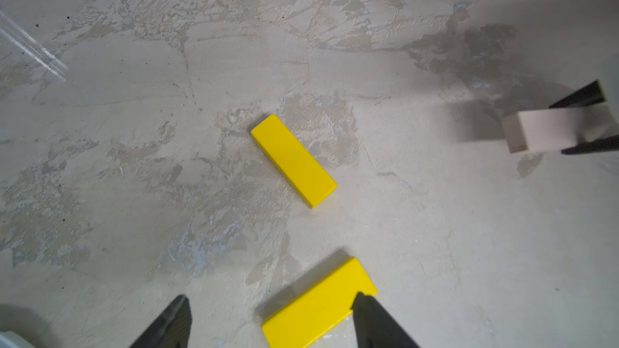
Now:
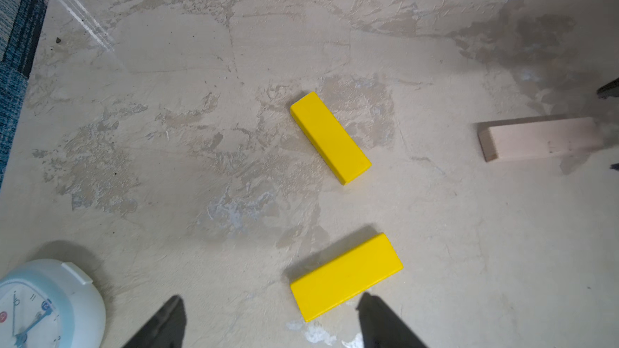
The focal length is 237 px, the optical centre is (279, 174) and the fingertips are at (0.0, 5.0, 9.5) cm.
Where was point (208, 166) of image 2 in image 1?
[167, 202]
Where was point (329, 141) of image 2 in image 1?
[292, 164]
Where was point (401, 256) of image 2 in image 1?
[375, 279]
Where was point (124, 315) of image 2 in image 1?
out of view
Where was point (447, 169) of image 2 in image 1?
[413, 182]
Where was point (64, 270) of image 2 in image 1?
[0, 343]
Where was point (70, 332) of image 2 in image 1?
out of view
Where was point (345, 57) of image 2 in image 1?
[304, 76]
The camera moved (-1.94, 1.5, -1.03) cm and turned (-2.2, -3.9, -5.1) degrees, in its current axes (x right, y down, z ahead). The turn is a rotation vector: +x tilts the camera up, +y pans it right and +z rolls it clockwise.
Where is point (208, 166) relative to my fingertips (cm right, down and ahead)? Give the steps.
In image 1: (167, 202)
Lens distortion: small
Corrected for the turn = (167, 202) rotated by (2.2, 3.9, 5.1) degrees = (185, 183)
Disparity in x = 185 - 208 = -23 px
Pixels from centre = 185 - 279 = -94 px
Depth = (focal length * move right - pixels from centre * move ahead) / disparity = (237 * (-1.94) - (-94) * (-1.03)) / (-23) = (-459.78 - 96.82) / (-23) = -556.6 / (-23) = 24.2 cm
Right of the camera = (x - centre x) * depth / focal length = (208 - 279) * 24.2 / 237 = -7.2 cm
Down from the camera = (y - centre y) * depth / focal length = (166 - 174) * 24.2 / 237 = -0.8 cm
From the fingertips = (right, down, depth) - fingertips = (-7.2, -0.8, 24.2) - (0.0, 5.0, 9.5) = (-7.2, -5.8, 14.7) cm
Would closing now pinch that exact spot? no
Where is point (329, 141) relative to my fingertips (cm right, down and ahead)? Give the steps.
In image 1: (292, 164)
Lens distortion: small
Corrected for the turn = (292, 164) rotated by (2.2, 3.9, 5.1) degrees = (310, 157)
Disparity in x = 310 - 329 = -19 px
Pixels from centre = 310 - 279 = 31 px
Depth = (focal length * move right - pixels from centre * move ahead) / disparity = (237 * (-1.94) - 31 * (-1.03)) / (-19) = (-459.78 - (-31.93)) / (-19) = -427.85 / (-19) = 22.5 cm
Right of the camera: about 4.7 cm
Down from the camera: about -2.9 cm
From the fingertips = (right, down, depth) - fingertips = (4.7, -2.9, 22.5) - (0.0, 5.0, 9.5) = (4.7, -7.9, 13.0) cm
Would closing now pinch that exact spot? no
